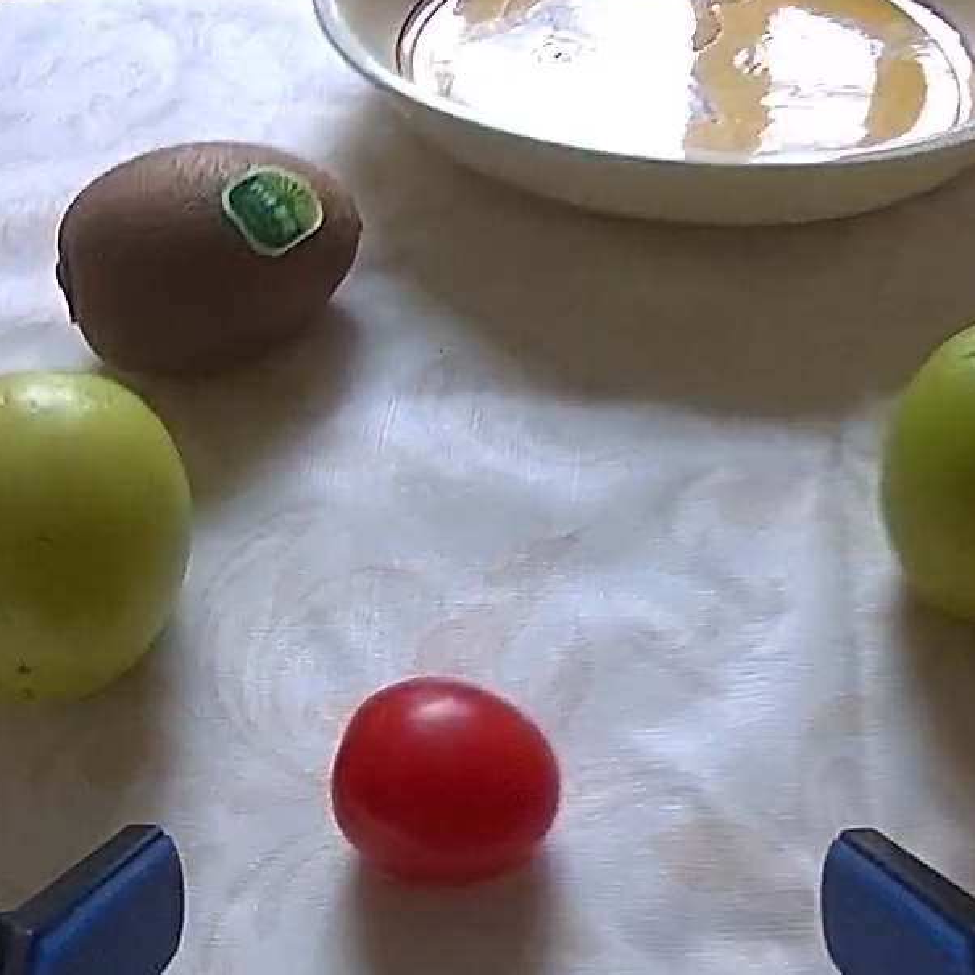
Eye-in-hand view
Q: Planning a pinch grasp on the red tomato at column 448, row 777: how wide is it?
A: Around 3.2 cm across.
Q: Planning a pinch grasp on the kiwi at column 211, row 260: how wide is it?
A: Around 6.2 cm across.
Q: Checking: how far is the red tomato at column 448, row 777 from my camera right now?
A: The camera is 16.5 cm from the red tomato at column 448, row 777.
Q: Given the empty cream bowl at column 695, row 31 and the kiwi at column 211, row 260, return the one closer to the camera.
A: the kiwi
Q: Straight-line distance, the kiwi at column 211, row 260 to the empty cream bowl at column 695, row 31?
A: They're about 17.0 cm apart.
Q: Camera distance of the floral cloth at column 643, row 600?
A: Roughly 20.7 cm from the viewpoint.
